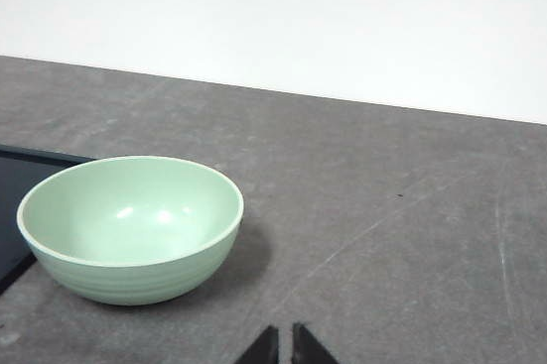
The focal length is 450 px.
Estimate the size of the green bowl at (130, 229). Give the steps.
Actual size ~ 12.2 cm
Opposite edges: (19, 231), (237, 231)
Size in pixels = 237 - 19 = 218 px
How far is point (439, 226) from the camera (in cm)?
40.7
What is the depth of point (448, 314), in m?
0.311
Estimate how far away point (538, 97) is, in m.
0.665
